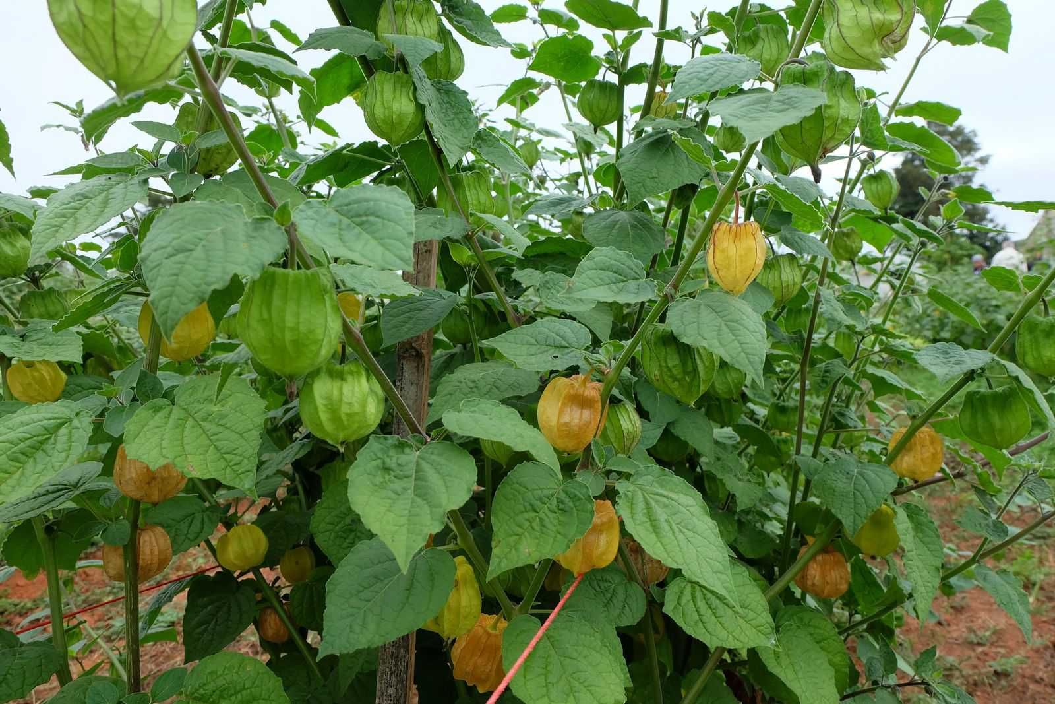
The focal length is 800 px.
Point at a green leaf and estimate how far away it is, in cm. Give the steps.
Position in the image: (203, 255)
Edge pixels: (148, 285), (269, 218)
Apparent span = sqrt((269 - 148)**2 + (285 - 218)**2) = 138 px
True span ~ 5.8 cm
Distance = focal length * true span / apparent span = 800 * 5.8 / 138 = 33.6 cm
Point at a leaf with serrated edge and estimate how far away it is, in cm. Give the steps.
Position in the image: (407, 490)
Edge pixels: (359, 513), (471, 458)
Apparent span = sqrt((471 - 359)**2 + (513 - 458)**2) = 125 px
True span ~ 6.2 cm
Distance = focal length * true span / apparent span = 800 * 6.2 / 125 = 39.7 cm
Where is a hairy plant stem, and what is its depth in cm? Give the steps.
Position in the image: (291, 234)
Edge pixels: (187, 47), (418, 434)
Apparent span = sqrt((418 - 187)**2 + (434 - 47)**2) = 451 px
True span ~ 22.1 cm
Distance = focal length * true span / apparent span = 800 * 22.1 / 451 = 39.2 cm
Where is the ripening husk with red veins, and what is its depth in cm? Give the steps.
Position in the image: (570, 412)
Edge pixels: (562, 450), (577, 374)
Apparent span = sqrt((577 - 562)**2 + (450 - 374)**2) = 77 px
True span ~ 4.6 cm
Distance = focal length * true span / apparent span = 800 * 4.6 / 77 = 47.8 cm
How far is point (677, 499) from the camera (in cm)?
45.2
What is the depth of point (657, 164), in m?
0.610
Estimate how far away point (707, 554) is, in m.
0.429
